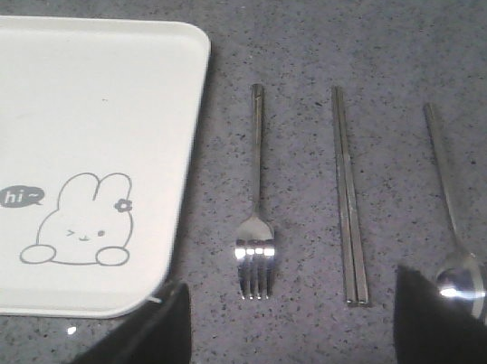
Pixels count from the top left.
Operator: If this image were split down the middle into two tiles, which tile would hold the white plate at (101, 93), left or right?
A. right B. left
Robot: B.
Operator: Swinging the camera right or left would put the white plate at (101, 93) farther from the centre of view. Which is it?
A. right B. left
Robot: A.
